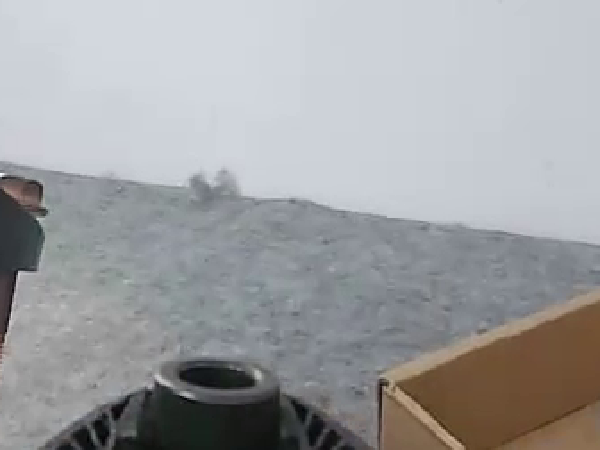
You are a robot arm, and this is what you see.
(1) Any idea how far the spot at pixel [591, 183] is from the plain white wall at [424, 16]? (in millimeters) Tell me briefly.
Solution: Somewhere around 122 mm.
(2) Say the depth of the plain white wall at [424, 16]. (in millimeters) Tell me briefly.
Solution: The depth is 433 mm.
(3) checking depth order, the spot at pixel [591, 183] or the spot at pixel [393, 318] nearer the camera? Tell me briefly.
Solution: Looks like the spot at pixel [393, 318].
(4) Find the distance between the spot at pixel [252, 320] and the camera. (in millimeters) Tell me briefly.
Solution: About 362 mm.
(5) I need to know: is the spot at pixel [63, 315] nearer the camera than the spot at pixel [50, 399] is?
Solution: no
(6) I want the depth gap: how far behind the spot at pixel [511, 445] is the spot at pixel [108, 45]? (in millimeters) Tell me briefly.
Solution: My estimate is 298 mm.
